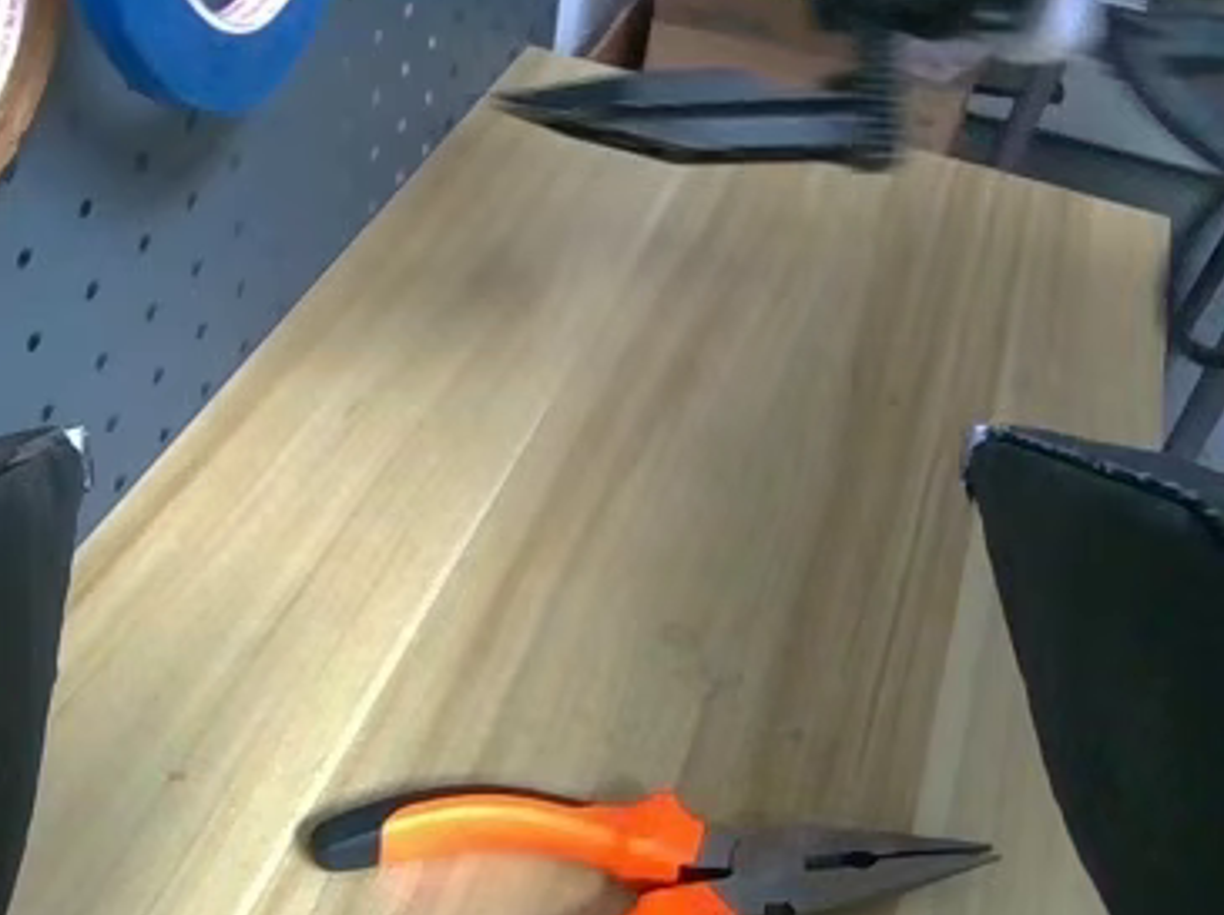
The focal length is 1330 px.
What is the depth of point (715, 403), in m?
0.443
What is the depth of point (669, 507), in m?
0.405
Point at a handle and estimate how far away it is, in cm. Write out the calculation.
Position in the image: (648, 839)
Endpoints: (317, 826), (702, 839)
Span in pixels = √((702 - 317)² + (839 - 826)²) = 385 px
True span ≈ 8.9 cm
Depth = focal length × true span / span in pixels = 1330 × 8.9 / 385 = 30.7 cm
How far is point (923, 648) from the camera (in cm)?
36.8
